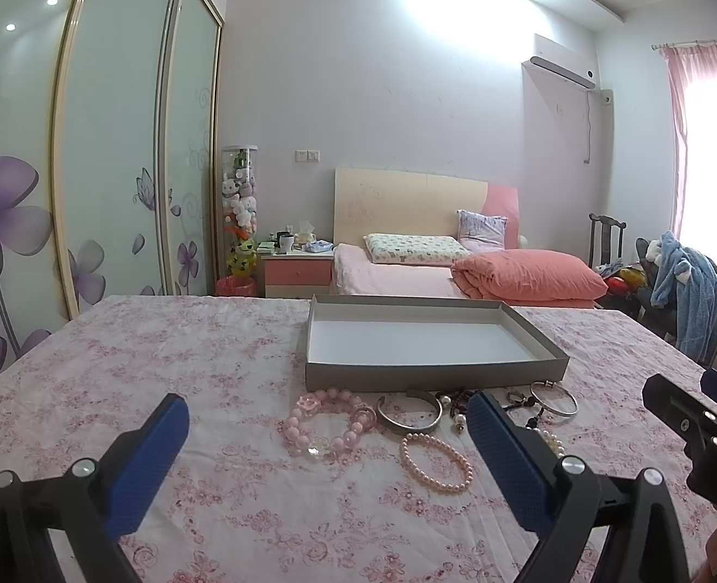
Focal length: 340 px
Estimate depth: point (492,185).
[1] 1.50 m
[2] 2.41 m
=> 2
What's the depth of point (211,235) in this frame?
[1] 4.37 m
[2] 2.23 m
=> 2
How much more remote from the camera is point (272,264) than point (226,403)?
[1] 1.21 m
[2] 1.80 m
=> 2
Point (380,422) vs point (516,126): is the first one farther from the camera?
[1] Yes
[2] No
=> 2
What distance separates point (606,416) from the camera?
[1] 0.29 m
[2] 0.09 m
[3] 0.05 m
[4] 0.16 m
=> 1
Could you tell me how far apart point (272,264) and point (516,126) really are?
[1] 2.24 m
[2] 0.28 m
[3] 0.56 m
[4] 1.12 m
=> 1
